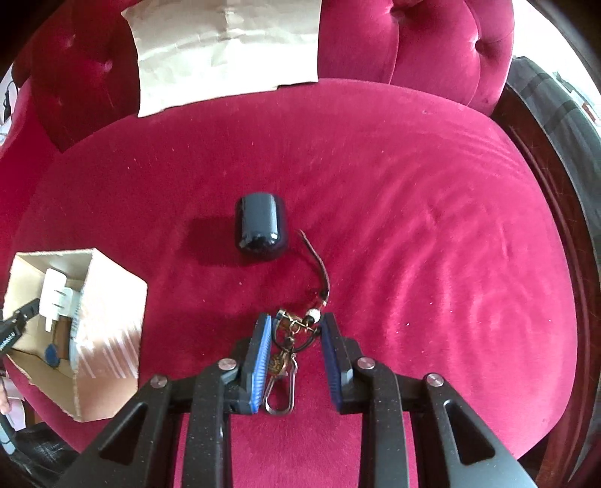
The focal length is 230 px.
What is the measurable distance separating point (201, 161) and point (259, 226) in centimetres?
13.0

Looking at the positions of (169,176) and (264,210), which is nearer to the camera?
(264,210)

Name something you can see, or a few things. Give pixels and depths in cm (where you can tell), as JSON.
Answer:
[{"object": "bead", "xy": [311, 314]}, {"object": "cord", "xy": [322, 265]}, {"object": "seat", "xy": [432, 233], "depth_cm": 17.7}, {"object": "keychain", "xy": [287, 347], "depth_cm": 12.3}, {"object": "dark case", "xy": [261, 221], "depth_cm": 14.8}]

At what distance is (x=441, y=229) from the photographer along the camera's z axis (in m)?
0.178

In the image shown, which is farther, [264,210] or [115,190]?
[115,190]

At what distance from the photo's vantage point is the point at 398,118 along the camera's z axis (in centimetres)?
23.2

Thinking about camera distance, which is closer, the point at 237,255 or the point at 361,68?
the point at 237,255

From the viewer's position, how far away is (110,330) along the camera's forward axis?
116 millimetres

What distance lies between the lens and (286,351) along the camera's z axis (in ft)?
0.402

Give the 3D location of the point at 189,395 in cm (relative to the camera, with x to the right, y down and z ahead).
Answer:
(-3.8, 4.7, 6.3)

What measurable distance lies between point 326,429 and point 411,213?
0.612ft

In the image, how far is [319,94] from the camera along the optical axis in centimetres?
25.3

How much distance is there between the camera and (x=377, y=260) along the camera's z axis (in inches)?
6.70

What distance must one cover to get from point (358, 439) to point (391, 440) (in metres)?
0.118

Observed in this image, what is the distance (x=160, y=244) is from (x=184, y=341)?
0.088m

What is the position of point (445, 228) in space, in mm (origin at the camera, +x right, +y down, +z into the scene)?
(136, -29, 179)

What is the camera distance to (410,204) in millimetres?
187

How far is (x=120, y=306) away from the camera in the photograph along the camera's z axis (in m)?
0.131
